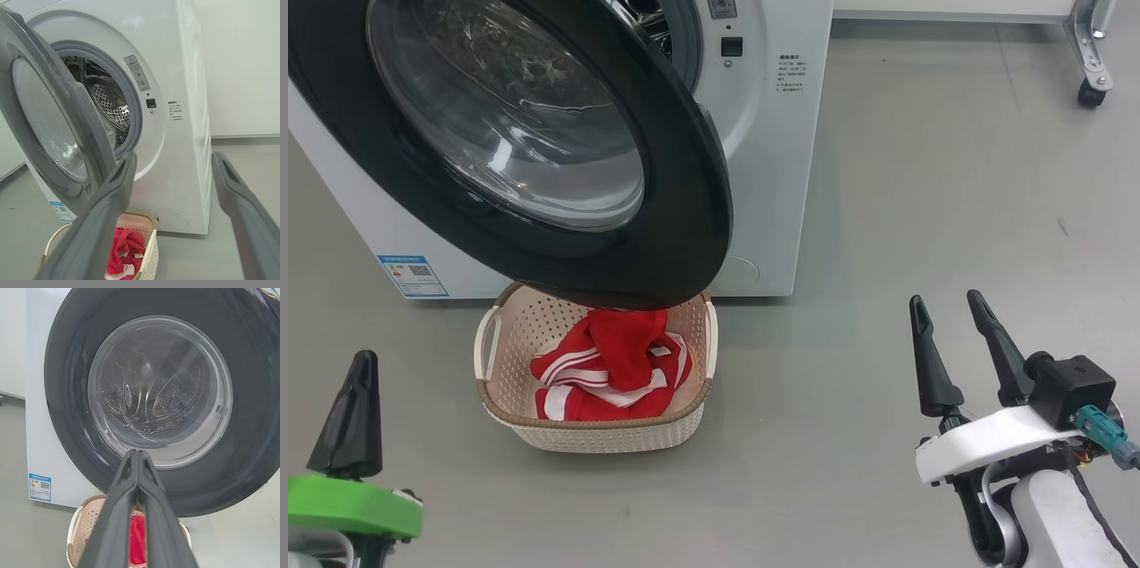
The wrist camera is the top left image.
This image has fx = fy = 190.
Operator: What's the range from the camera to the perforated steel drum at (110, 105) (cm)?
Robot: 94.4 centimeters
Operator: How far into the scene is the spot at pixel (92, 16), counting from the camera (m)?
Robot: 0.400 meters
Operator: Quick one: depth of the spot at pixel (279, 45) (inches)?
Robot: 29.1 inches
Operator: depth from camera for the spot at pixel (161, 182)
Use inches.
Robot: 20.6 inches
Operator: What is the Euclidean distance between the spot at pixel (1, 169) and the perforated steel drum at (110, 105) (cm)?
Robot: 80.9 centimeters
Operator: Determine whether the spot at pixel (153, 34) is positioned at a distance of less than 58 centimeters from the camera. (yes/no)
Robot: yes
